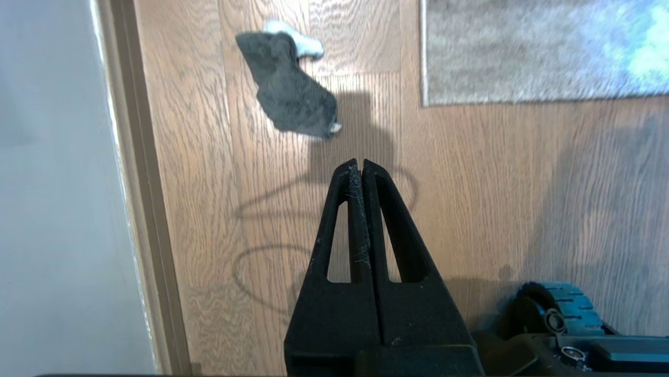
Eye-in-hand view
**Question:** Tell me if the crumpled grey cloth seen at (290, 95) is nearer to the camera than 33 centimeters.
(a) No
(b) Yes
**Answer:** a

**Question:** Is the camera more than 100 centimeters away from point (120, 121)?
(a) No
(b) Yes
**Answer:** a

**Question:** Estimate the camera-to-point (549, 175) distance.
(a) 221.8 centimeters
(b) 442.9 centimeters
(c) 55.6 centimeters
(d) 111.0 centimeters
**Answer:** c

